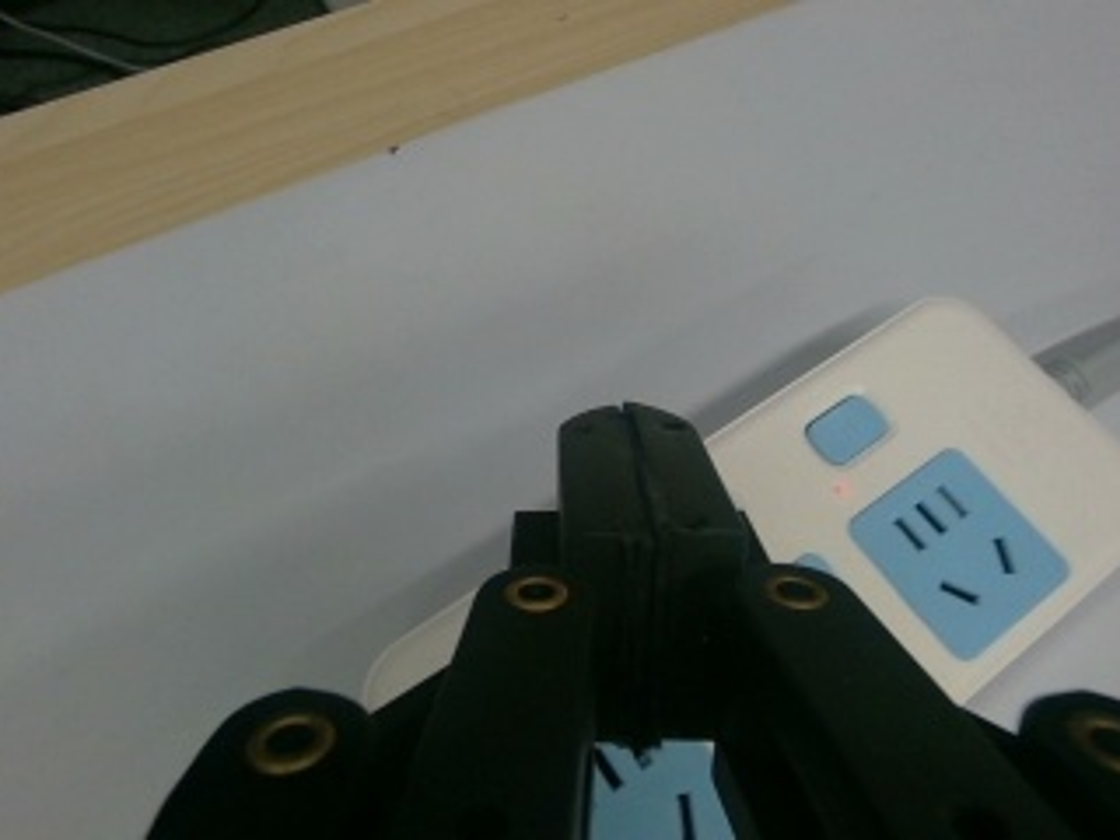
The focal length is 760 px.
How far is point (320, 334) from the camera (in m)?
0.208
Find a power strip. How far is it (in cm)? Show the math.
Pixel: (922, 474)
Edge pixels: (816, 369), (1061, 614)
Span in the image = sqrt((1061 - 816)^2 + (614 - 369)^2) = 346 px
Physical span ≈ 6.9 cm
Depth = focal length * physical span / span in the image = 760 * 6.9 / 346 = 15.2 cm
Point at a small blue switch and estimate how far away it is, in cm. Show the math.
Pixel: (852, 428)
Edge pixels: (830, 408), (864, 452)
Span in the image = sqrt((864 - 830)^2 + (452 - 408)^2) = 56 px
Physical span ≈ 1.2 cm
Depth = focal length * physical span / span in the image = 760 * 1.2 / 56 = 16.3 cm
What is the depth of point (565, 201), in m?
0.230
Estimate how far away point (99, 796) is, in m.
0.160
